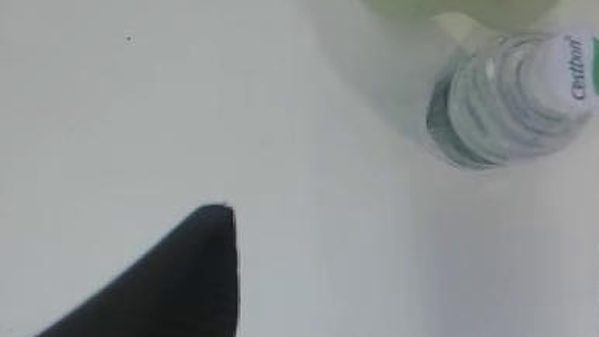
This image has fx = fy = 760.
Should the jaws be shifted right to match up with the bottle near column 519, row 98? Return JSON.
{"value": true}
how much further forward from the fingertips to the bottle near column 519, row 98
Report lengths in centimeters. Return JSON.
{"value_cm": 17.4}
